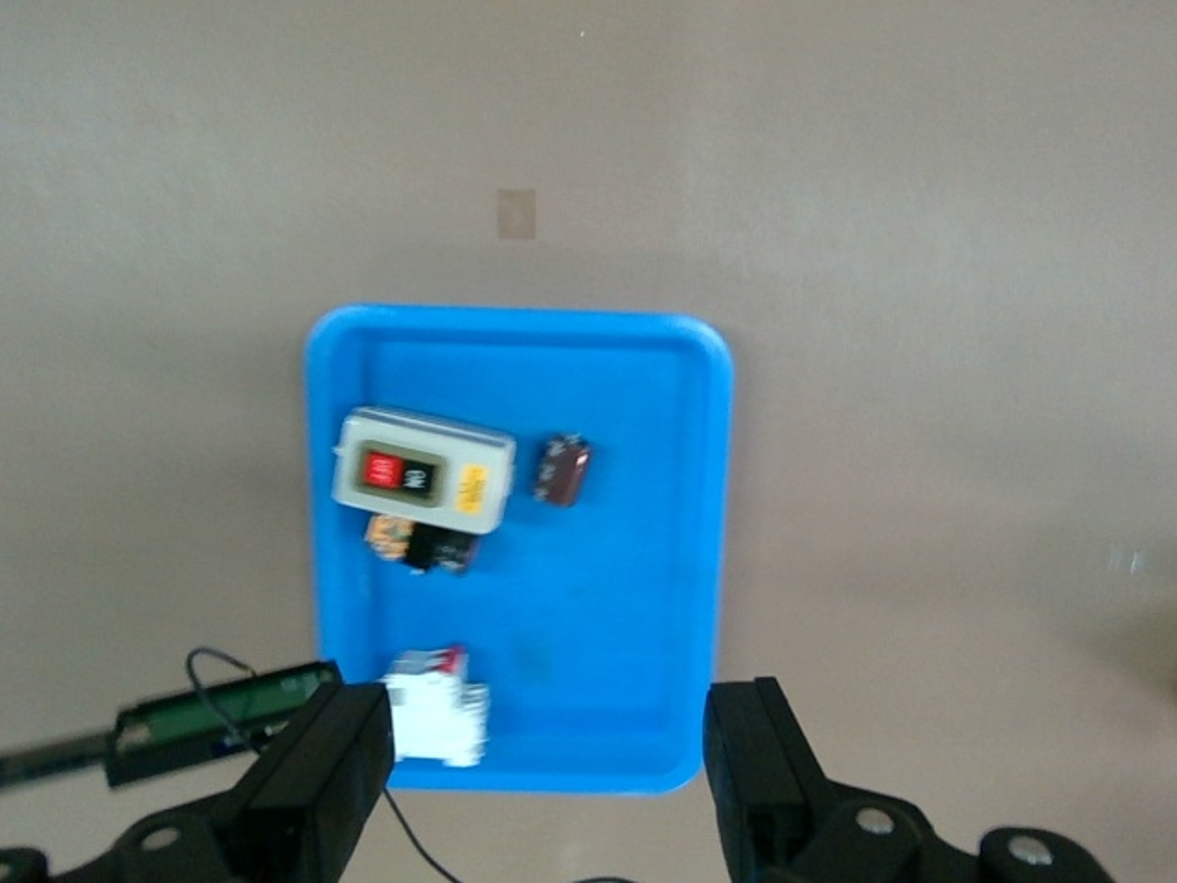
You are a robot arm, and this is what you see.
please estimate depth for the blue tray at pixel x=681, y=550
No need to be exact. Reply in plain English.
It's 487 mm away.
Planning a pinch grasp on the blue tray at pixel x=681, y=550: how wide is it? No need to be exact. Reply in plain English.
Something like 264 mm.
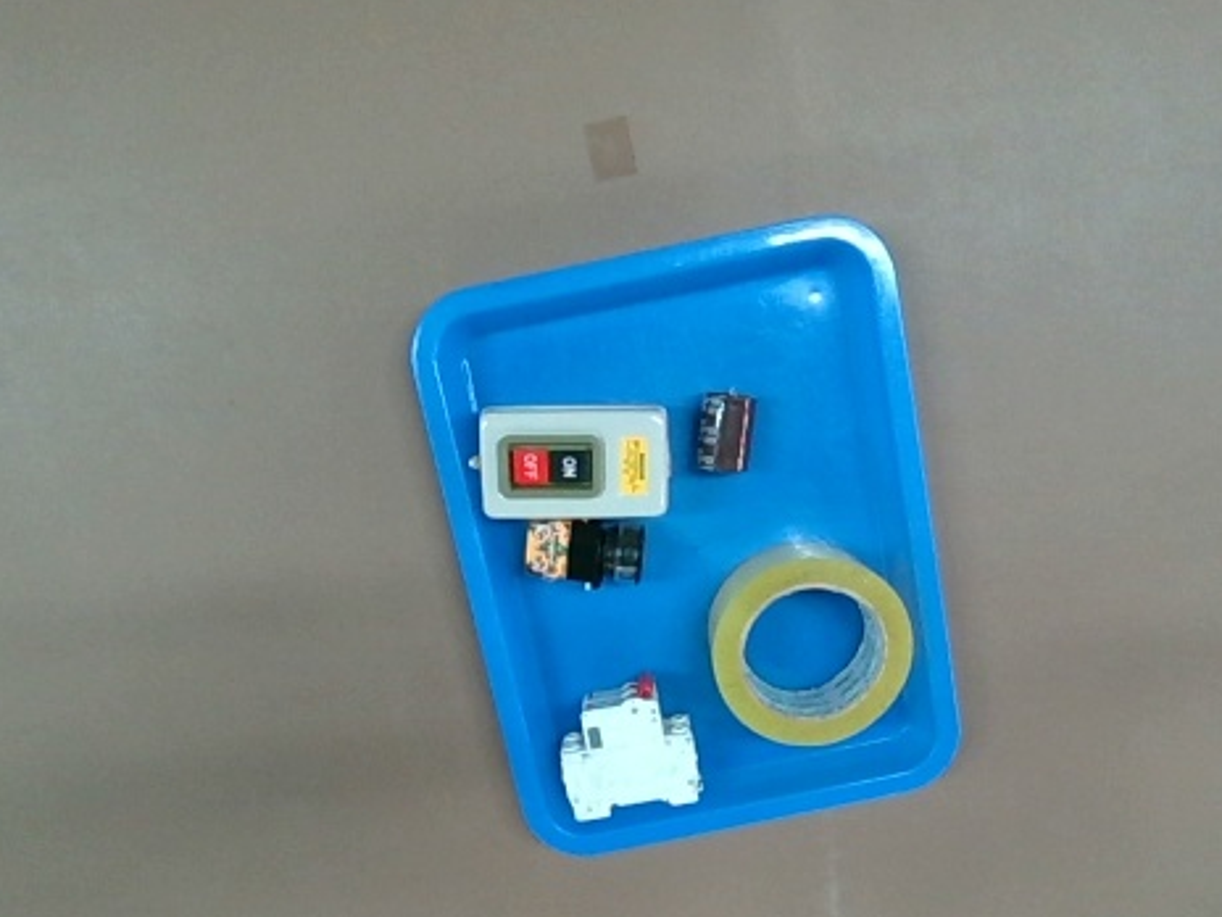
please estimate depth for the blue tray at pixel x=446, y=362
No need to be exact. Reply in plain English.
It's 552 mm away.
